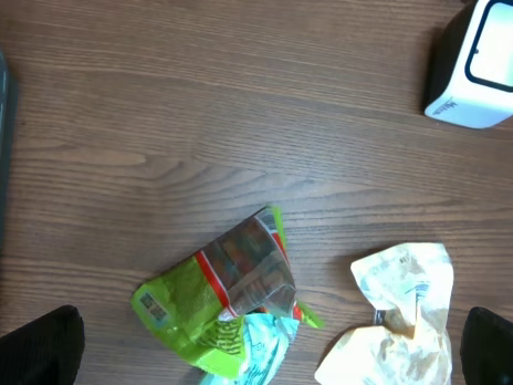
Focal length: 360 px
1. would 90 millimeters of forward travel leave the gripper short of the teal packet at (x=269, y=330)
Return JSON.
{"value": true}
